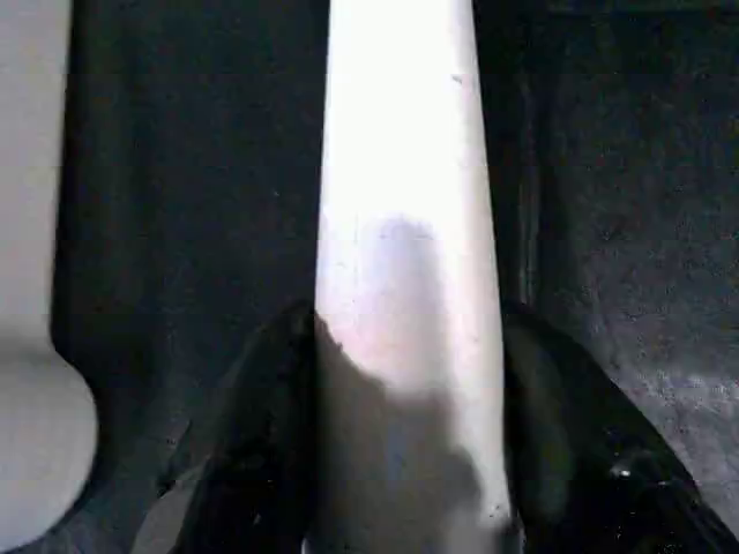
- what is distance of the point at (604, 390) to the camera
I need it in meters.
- Roughly 0.075 m
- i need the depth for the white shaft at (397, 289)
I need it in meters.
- Roughly 0.088 m
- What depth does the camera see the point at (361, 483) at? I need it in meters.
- Roughly 0.081 m
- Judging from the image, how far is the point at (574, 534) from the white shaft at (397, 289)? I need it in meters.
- Roughly 0.050 m
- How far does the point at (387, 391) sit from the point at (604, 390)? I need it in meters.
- Roughly 0.037 m
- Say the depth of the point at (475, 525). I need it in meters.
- Roughly 0.078 m
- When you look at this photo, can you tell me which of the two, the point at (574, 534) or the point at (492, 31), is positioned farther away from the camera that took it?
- The point at (492, 31)
